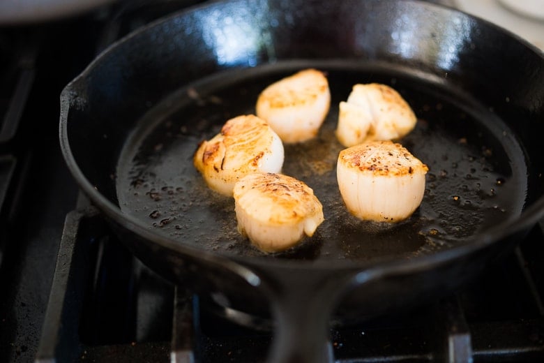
how much behind the surface at [494, 171] is the surface at [275, 45]
1. 10 cm
2. 6 cm
3. 4 cm
4. 15 cm

1

Tell me the distance between the seared scallop at [381, 181] and the surface at [275, 45].
1. 18 cm
2. 11 cm

1

what depth is the seared scallop at [381, 181] at
1. 28 cm
2. 19 cm
3. 42 cm
4. 62 cm

3

What distance separates the surface at [179, 40] from the camera?
1. 22 cm
2. 54 cm
3. 34 cm

2

Checking: how far is the surface at [7, 6] from the surface at [494, 171]?
1. 47 cm
2. 31 cm
3. 105 cm
4. 70 cm

2

